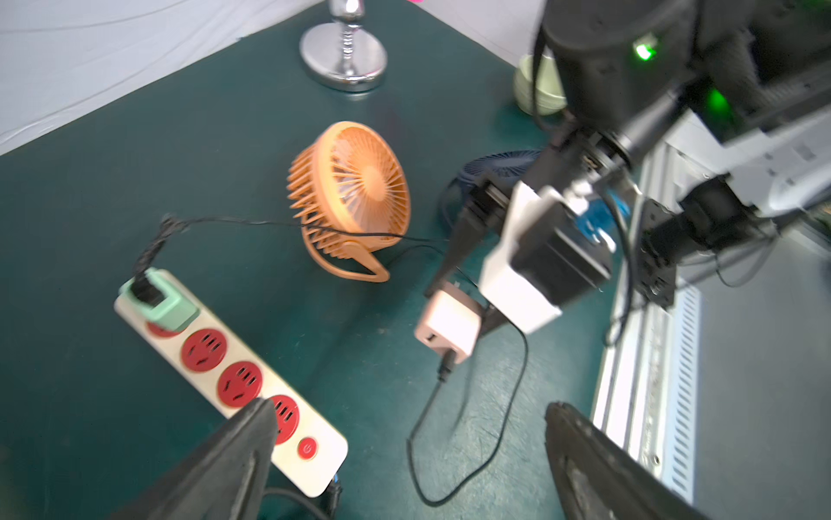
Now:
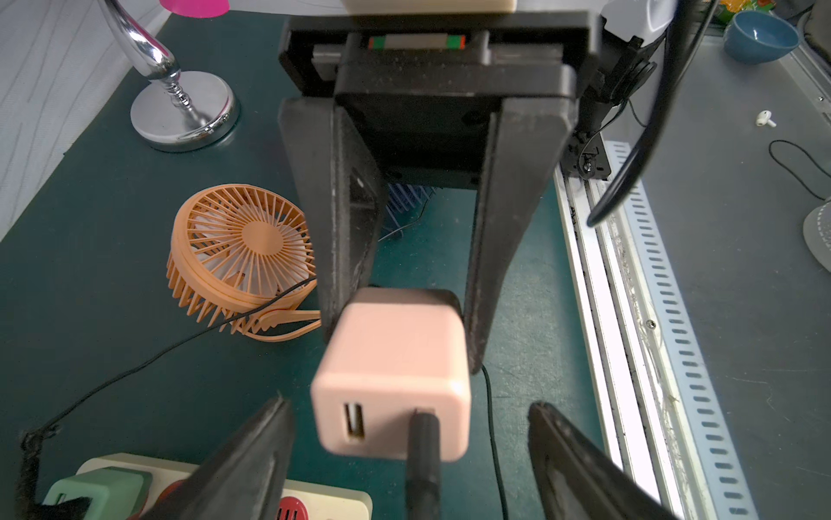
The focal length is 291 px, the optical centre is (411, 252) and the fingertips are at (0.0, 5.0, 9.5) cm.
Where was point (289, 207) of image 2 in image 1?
[398, 174]
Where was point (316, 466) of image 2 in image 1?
[316, 390]
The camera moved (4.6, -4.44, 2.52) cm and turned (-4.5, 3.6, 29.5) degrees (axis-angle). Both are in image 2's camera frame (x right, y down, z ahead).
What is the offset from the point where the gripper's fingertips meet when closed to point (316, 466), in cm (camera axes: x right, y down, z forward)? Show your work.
Same point in image 1: (316, 390)
Lens distortion: small, but non-square pixels can throw off triangulation
Estimated depth ≈ 27.1 cm
Right of the camera ≈ -8.8 cm
Down from the camera ≈ 18.7 cm
Offset = (right, down, depth) − fingertips = (-8.8, 18.7, 27.1) − (0.0, 5.0, 9.5) = (-8.8, 13.7, 17.6) cm
Is that point where the fingertips would close? no
